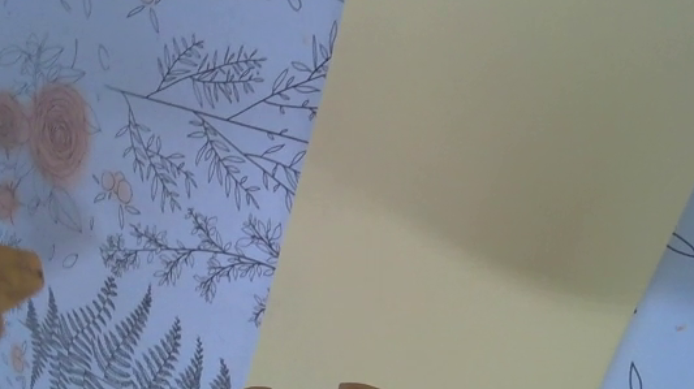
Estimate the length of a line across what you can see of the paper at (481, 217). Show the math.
Physical size ≈ 9.9 cm
Edges: (302, 172), (658, 262)
Size in the image = √((658 − 302)² + (262 − 172)²) = 367 px
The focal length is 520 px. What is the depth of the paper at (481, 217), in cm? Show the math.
Distance = focal length × physical size / size in the image = 520 × 9.9 / 367 = 14.0 cm
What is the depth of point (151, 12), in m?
0.191
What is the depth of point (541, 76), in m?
0.128
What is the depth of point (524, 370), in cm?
13.8
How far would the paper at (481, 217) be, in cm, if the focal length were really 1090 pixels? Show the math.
Distance = focal length × physical size / size in the image = 1090 × 9.9 / 367 = 29.4 cm
